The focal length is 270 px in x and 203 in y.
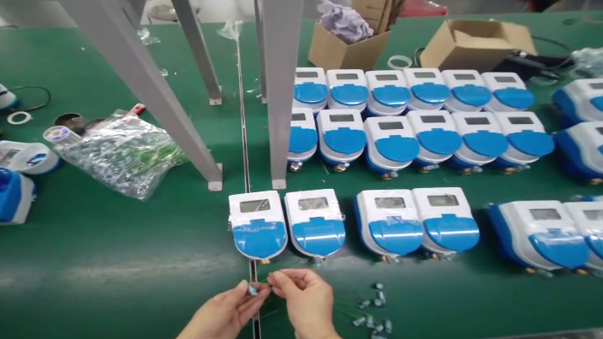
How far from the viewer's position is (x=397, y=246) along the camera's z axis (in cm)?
44.2

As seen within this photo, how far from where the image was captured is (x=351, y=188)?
597 mm

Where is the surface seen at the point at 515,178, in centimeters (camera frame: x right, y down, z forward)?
(49.2, 2.8, 67.0)

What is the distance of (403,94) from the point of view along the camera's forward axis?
2.113 feet

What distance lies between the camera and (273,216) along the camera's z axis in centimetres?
44.9

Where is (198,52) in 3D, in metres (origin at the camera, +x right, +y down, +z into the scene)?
(-0.217, -0.326, 0.564)

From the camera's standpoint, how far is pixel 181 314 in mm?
448

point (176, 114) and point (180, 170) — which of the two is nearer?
point (176, 114)

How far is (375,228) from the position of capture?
455mm

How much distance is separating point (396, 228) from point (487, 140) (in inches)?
12.84

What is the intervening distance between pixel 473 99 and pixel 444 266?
1.586 ft

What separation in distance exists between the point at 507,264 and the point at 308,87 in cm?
61.3

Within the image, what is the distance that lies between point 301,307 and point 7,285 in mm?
548

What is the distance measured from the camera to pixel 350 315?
0.458 metres

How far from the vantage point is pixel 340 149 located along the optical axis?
1.803ft

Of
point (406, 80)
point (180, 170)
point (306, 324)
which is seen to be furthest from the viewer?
point (406, 80)

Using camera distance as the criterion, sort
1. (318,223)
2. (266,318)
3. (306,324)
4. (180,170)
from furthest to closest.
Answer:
1. (180,170)
2. (266,318)
3. (318,223)
4. (306,324)

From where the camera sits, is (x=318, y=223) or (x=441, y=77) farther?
(x=441, y=77)

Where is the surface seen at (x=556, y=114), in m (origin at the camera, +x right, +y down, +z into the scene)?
(0.677, -0.196, 0.793)

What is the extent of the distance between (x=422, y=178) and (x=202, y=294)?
21.81 inches

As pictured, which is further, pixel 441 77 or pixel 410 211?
pixel 441 77

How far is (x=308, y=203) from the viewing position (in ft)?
1.513

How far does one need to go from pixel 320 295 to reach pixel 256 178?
1.129ft
